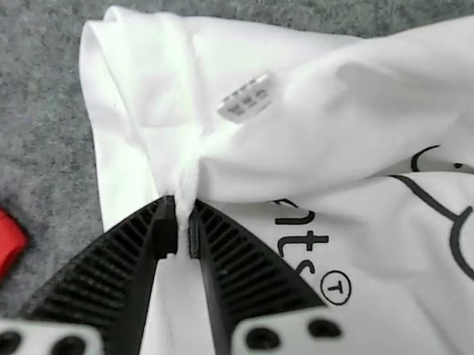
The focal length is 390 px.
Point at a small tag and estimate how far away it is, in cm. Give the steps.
Position in the image: (254, 97)
Edge pixels: (224, 117), (274, 83)
Span in the image = √((274 - 224)² + (117 - 83)²) = 60 px
Physical span ≈ 2.0 cm
Depth = focal length · physical span / span in the image = 390 · 2.0 / 60 = 13.0 cm
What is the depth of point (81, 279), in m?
0.09
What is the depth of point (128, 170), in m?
0.14
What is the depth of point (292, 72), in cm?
12.8
